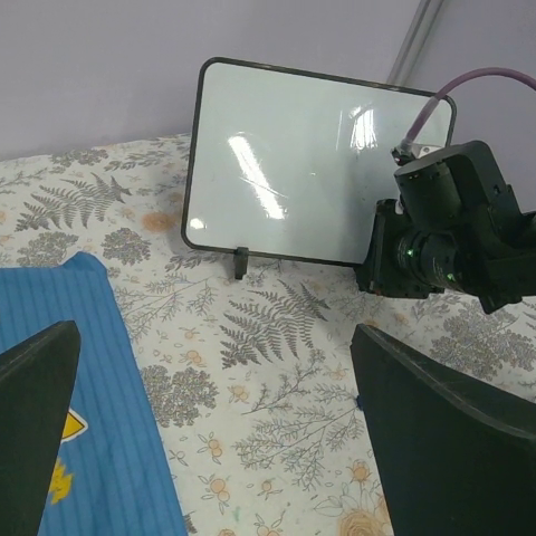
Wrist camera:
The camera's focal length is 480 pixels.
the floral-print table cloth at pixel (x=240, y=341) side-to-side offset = 0.019 meters to the right.
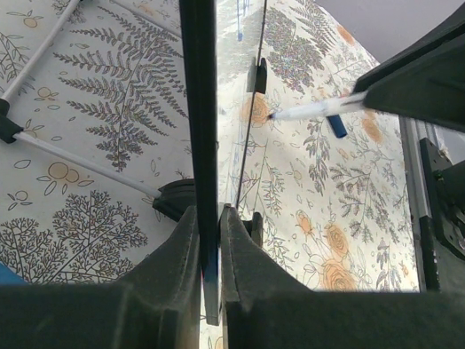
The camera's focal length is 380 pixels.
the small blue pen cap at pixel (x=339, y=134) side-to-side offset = 0.138 meters to the right.
